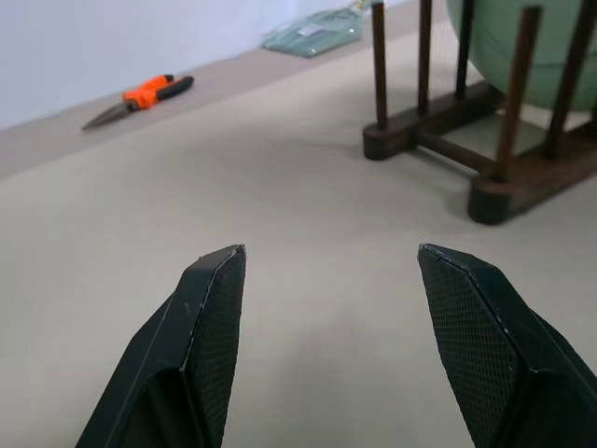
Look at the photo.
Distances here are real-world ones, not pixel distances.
For the log: distance between the spot at pixel column 229, row 353 and the spot at pixel column 207, row 69? 55.0 centimetres
how far apart the green plate @ column 492, row 45 and the wooden dish rack @ column 437, row 141 7.5 centimetres
What's the distance from my viewpoint to the wooden dish rack @ column 437, row 141? 23.6 centimetres
is the spot at pixel column 207, row 69 closer than 100 centimetres to the camera yes
Distance from camera to the spot at pixel column 537, row 151 minus distance to the spot at pixel column 473, row 394: what is it? 12.5 centimetres
What is the depth value of the green plate @ column 492, row 45? 24.0 centimetres
Quick one: the spot at pixel column 229, row 353 nearer the lens than the spot at pixel column 44, row 121? yes
For this image, determine the depth of the spot at pixel column 226, row 284. 8.4 centimetres
